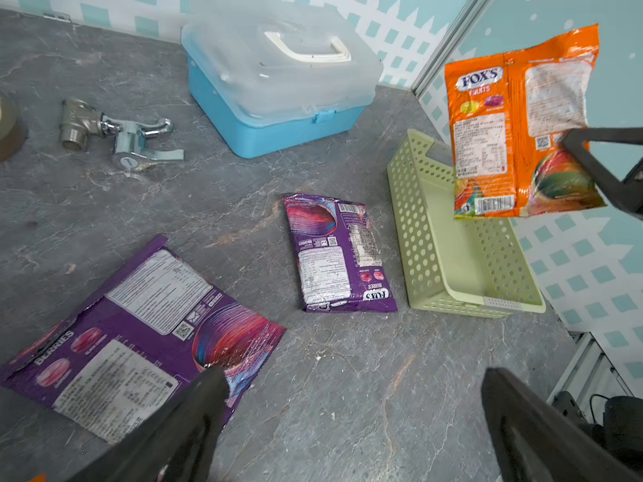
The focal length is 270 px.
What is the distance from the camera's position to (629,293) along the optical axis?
1.548ft

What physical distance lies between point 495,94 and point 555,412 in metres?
0.291

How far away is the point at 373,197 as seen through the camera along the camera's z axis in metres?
0.464

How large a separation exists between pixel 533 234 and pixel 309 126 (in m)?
0.579

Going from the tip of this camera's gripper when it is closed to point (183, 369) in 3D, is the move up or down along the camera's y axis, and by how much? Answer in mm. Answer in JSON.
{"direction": "down", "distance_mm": 51}

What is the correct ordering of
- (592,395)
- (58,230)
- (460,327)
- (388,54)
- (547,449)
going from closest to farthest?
(547,449) < (58,230) < (460,327) < (592,395) < (388,54)

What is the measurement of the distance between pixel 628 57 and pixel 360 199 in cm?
54.3

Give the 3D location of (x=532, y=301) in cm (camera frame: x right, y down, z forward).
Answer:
(33.2, 9.0, 39.3)

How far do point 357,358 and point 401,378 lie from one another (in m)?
0.064

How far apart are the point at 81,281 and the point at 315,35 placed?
38.5cm

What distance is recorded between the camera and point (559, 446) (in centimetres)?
5.8

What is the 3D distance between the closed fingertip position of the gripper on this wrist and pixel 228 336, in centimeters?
19.5

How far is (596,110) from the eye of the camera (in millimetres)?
467

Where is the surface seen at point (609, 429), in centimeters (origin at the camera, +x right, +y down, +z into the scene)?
(35.6, 21.9, 30.2)

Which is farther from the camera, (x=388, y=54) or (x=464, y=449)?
(x=388, y=54)

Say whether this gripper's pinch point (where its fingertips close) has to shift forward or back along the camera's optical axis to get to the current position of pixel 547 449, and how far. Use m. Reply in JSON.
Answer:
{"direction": "back", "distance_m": 0.035}

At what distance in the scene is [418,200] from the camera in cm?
39.8

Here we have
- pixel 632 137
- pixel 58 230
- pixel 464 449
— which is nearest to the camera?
pixel 632 137

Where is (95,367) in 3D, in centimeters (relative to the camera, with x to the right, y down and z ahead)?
(-16.5, 8.7, 22.1)

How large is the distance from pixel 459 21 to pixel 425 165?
1.409 ft

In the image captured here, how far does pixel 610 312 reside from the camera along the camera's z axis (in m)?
0.501

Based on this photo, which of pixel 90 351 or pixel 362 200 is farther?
pixel 362 200

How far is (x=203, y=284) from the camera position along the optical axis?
0.918 ft

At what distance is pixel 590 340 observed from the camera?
1.717 ft

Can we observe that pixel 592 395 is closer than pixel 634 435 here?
No

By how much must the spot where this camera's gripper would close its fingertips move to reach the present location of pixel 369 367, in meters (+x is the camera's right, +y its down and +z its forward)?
(0.049, 0.094, 0.227)

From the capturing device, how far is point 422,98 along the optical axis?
79.7cm
